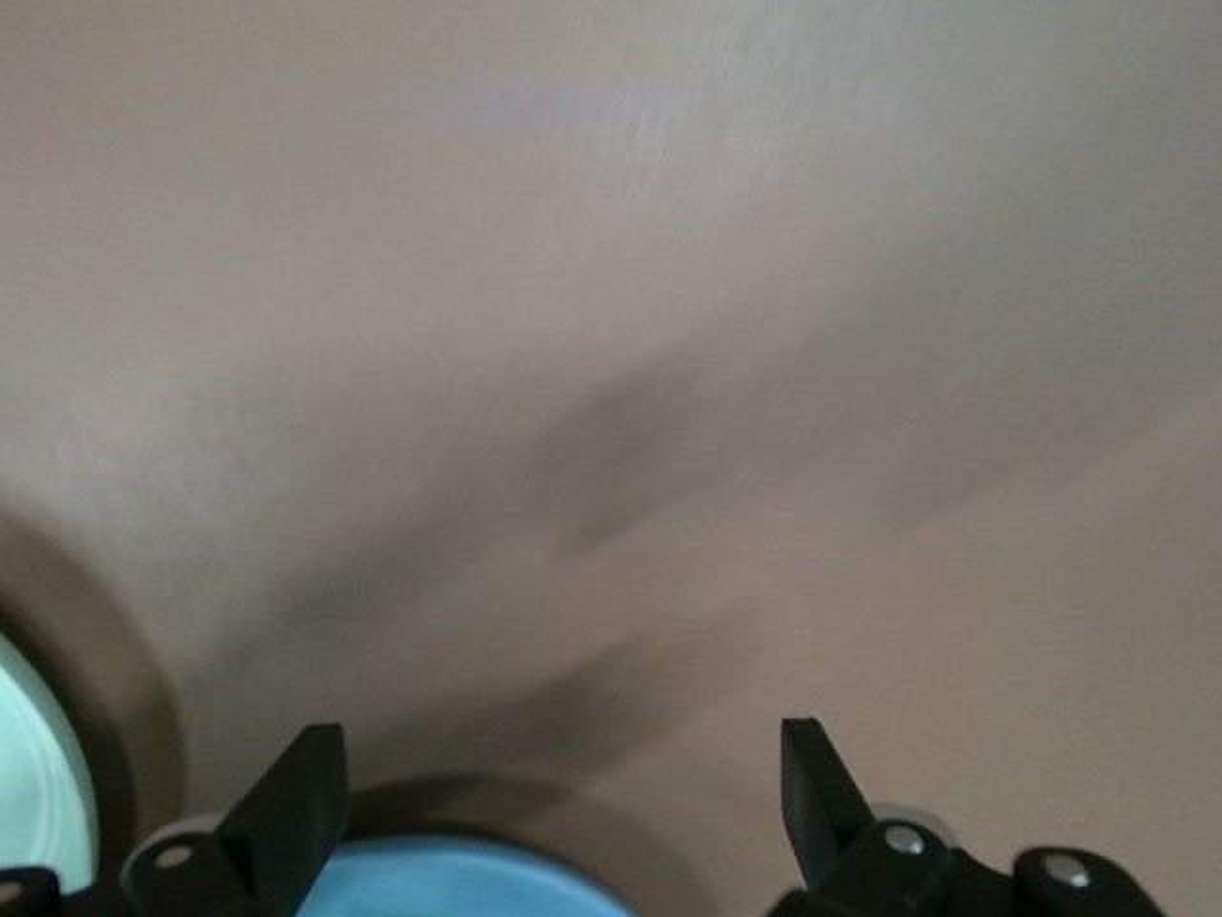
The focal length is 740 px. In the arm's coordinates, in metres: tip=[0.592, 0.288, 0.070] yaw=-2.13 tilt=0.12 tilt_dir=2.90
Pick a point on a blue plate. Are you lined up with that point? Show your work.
Blue plate: at (422, 874)
Going straight down, the gripper lands at: (570, 597)
Error right in the image: about -0.049 m
Error up in the image: about -0.091 m
Image right, in the arm's axes = (cos(yaw), sin(yaw)) = (cos(-2.13), sin(-2.13)) = (-0.531, -0.848)
Image up, in the arm's axes = (-sin(yaw), cos(yaw)) = (0.848, -0.531)
Move = error right * image right + error up * image up = -0.049 * (-0.531, -0.848) + (-0.091) * (0.848, -0.531) = (-0.051, 0.090) m
Target = tip + move = (0.592, 0.288) + (-0.051, 0.090) = (0.541, 0.378) m
Distance to move = sqrt((-0.051)^2 + 0.090^2) = 0.103 m
Lined up (within 0.02 m)? 0.103 >= 0.02, so no
